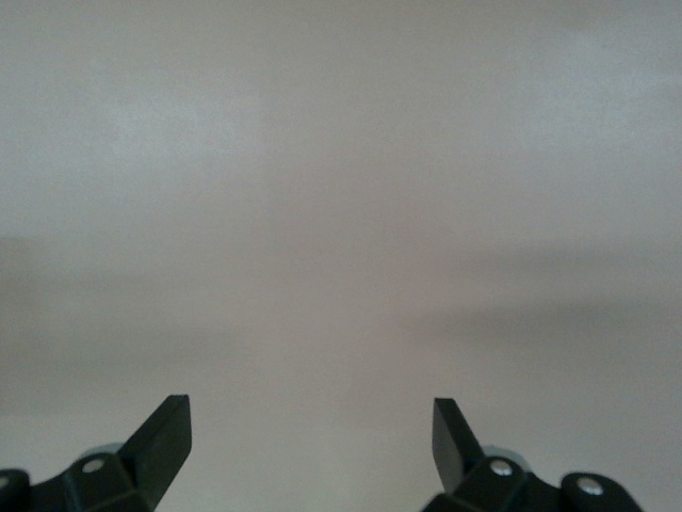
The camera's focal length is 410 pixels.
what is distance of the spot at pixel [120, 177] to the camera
Around 19.8 inches.
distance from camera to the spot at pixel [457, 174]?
About 19.1 inches from the camera.
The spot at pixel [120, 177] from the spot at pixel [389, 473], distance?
Just about 20.6 inches.
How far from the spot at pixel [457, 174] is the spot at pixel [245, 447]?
Roughly 18.0 inches.
